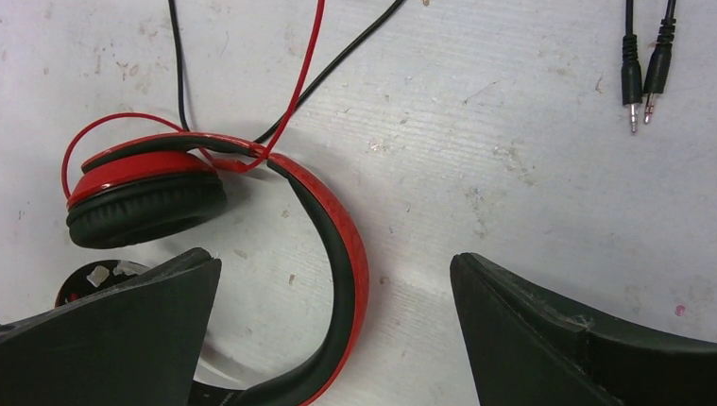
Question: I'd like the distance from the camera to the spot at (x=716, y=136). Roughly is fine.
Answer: 200 millimetres

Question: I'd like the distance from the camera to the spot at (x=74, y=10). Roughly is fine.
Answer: 327 millimetres

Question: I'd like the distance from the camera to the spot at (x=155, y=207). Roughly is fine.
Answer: 216 millimetres

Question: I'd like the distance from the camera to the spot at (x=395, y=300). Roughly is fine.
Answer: 248 millimetres

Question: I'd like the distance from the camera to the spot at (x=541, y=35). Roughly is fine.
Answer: 222 millimetres

